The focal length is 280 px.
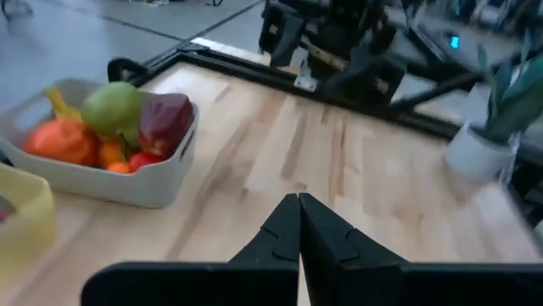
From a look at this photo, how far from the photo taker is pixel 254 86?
0.636 metres

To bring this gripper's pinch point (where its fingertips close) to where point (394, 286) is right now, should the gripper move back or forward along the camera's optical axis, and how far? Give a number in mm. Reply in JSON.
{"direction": "back", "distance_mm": 72}

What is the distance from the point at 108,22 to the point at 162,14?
0.683 metres

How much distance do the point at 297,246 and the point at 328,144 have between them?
46.0 cm

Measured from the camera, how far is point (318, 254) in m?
0.074

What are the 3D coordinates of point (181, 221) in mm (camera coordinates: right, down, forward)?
(-111, 78, 328)

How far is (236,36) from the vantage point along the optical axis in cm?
328.7

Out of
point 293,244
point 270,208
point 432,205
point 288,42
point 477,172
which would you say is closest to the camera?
point 293,244

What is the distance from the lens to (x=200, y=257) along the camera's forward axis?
0.980ft

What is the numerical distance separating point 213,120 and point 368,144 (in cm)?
30.2

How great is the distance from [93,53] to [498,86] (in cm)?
290.5

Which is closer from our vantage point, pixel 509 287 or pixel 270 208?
pixel 509 287

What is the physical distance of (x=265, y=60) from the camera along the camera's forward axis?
758mm

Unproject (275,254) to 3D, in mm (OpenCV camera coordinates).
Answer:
(0, 22, 61)

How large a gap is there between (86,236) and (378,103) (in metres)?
0.364

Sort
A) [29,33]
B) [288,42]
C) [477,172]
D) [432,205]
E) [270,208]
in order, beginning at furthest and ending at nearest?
1. [29,33]
2. [477,172]
3. [432,205]
4. [270,208]
5. [288,42]

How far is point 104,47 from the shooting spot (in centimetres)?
256.6

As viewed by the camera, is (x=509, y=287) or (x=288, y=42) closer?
(x=509, y=287)

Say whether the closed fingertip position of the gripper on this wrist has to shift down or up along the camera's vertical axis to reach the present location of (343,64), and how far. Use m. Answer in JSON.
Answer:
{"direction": "up", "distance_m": 0.130}

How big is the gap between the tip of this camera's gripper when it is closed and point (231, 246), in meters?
0.231

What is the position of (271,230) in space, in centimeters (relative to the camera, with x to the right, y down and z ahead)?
(-0.1, 2.0, 7.3)

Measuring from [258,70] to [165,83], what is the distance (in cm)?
22.4

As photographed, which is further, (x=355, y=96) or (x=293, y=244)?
(x=355, y=96)

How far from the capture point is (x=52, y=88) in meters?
0.346

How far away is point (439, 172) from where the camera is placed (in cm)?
51.1

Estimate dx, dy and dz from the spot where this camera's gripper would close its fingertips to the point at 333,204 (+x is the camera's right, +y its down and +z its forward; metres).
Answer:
(0.075, 0.051, 0.288)

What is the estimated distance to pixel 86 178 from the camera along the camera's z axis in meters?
0.301
